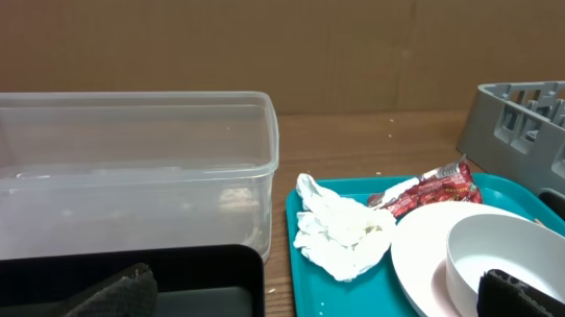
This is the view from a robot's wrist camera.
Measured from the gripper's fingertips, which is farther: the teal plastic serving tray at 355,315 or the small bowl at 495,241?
the small bowl
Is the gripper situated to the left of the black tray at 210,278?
no
